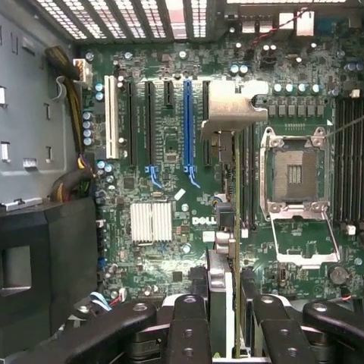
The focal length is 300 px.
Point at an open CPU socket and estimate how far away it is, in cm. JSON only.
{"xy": [295, 174], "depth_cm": 32.6}
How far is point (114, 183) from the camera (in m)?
0.327
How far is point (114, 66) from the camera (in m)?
0.318
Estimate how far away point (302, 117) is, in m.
0.323
